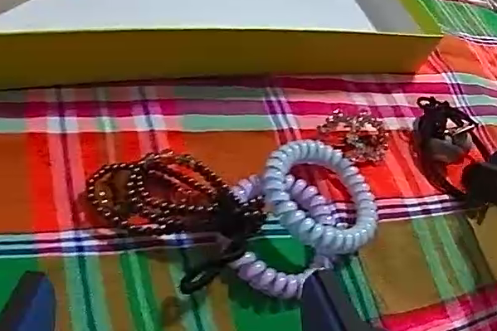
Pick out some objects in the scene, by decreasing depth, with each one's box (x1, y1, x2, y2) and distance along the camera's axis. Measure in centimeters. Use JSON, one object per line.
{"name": "black hair tie", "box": [413, 97, 490, 201], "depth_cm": 24.8}
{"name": "brown beaded hair tie", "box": [86, 150, 265, 293], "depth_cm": 19.2}

